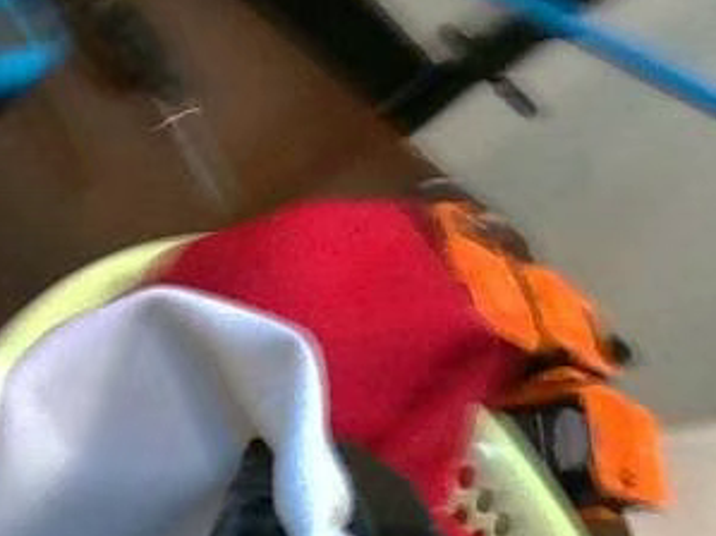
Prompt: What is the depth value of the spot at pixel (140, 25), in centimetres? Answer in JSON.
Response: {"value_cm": 49.6}

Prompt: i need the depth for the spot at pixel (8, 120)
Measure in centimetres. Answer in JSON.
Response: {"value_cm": 38.2}

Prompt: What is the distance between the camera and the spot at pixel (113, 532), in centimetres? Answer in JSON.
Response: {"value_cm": 10.3}

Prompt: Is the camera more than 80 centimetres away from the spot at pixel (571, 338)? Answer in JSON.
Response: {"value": false}

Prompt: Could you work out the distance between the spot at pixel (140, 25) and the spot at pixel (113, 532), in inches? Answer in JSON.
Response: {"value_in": 16.9}

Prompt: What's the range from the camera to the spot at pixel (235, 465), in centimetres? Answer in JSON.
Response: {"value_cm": 9.7}

